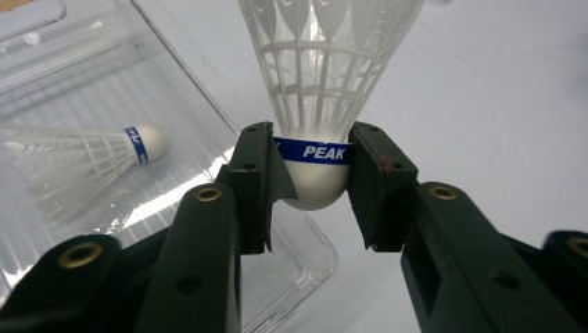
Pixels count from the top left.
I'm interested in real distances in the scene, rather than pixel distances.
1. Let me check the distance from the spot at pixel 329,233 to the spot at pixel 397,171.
5.8 in
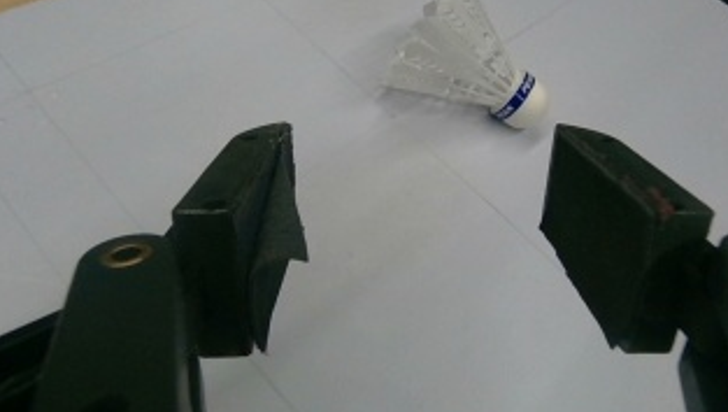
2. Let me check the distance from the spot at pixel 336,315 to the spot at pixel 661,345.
4.9 in
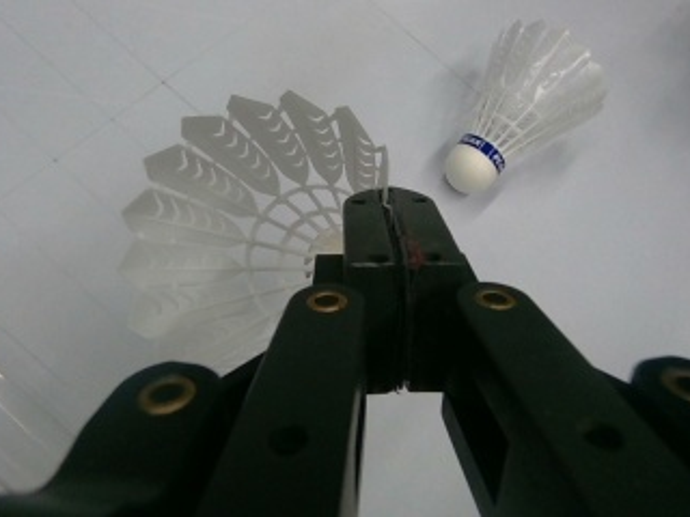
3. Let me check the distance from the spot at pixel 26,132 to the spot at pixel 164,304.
4.4 in
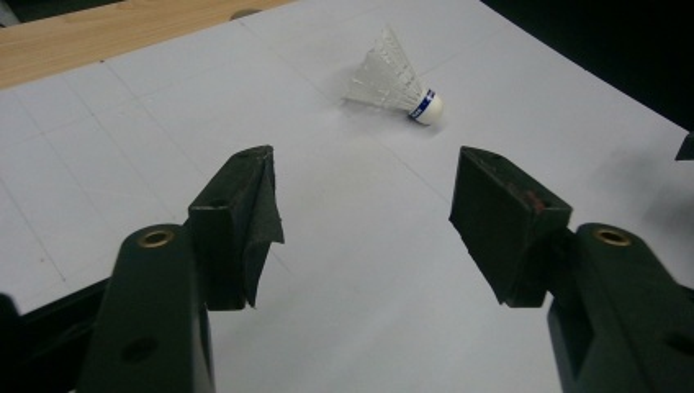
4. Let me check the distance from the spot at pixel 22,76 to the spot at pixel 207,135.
6.3 in
